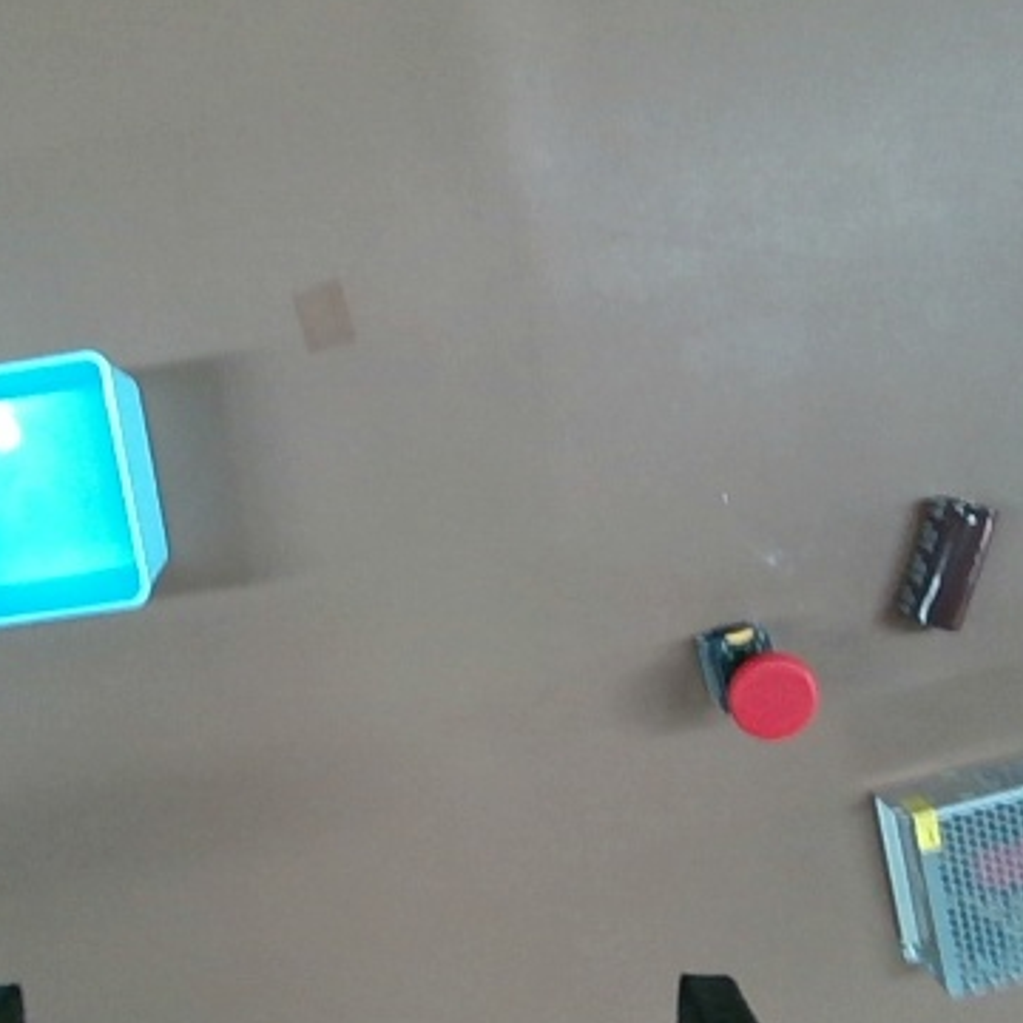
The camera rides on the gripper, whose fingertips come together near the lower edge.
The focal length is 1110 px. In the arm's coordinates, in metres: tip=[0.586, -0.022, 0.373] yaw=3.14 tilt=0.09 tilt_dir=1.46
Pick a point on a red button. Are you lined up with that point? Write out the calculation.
Red button: at (774, 691)
Where the gripper would land: (413, 580)
Error right in the picture ~ 0.157 m
Error up in the picture ~ -0.040 m
Picture right, in the arm's axes = (cos(yaw), sin(yaw)) = (cos(3.14), sin(3.14)) = (-1.000, 0.002)
Picture up, in the arm's axes = (-sin(yaw), cos(yaw)) = (-0.002, -1.000)
Move = error right * picture right + error up * picture up = 0.157 * (-1.000, 0.002) + (-0.040) * (-0.002, -1.000) = (-0.157, 0.040) m
Goal = tip + move = (0.586, -0.022) + (-0.157, 0.040) = (0.429, 0.018) m
Distance to move = sqrt((-0.157)**2 + 0.040**2) = 0.162 m
Lined up (within 0.02 m)? 0.162 >= 0.02, so no
